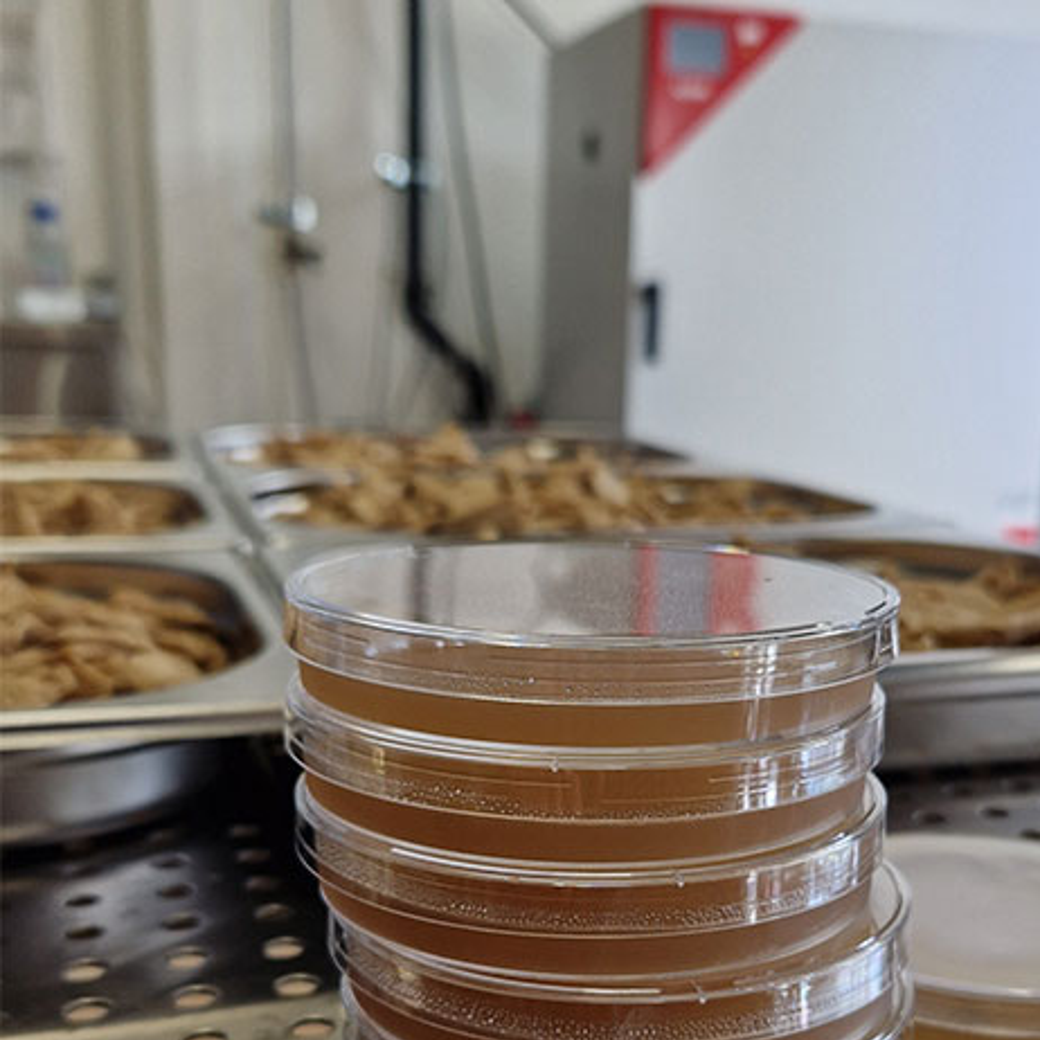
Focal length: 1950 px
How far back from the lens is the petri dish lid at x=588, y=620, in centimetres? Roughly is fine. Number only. 30
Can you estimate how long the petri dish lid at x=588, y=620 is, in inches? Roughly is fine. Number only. 4
